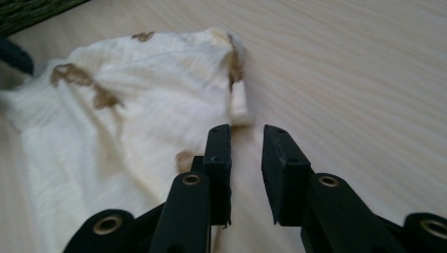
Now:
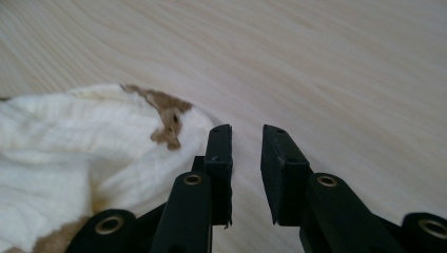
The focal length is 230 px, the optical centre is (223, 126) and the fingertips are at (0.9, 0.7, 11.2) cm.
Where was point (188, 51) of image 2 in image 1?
[322, 29]
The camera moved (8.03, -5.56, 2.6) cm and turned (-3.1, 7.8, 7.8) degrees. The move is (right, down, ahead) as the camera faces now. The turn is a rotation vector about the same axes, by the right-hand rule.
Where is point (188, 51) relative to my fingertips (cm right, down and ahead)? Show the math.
Match in image 1: (322, 29)
Lens distortion: small
Corrected for the turn = (322, 29) rotated by (3.1, -7.8, -7.8) degrees = (274, 8)
Shift in x = 274 - 188 = 86 px
Pixels from centre = 274 - 223 = 51 px
Depth = (focal length * move right - pixels from centre * move ahead) / shift = (230 * 8.03 - 51 * 2.6) / 86 = (1846.9 - 132.6) / 86 = 1714.3 / 86 = 19.9 cm
Right of the camera = (x - centre x) * depth / focal length = (188 - 223) * 19.9 / 230 = -3.0 cm
Down from the camera = (y - centre y) * depth / focal length = (51 - 126) * 19.9 / 230 = -6.5 cm
Offset = (right, down, depth) - fingertips = (-3.0, -6.5, 19.9) - (0.9, 0.7, 11.2) = (-3.9, -7.2, 8.7) cm
Between the fingers? no
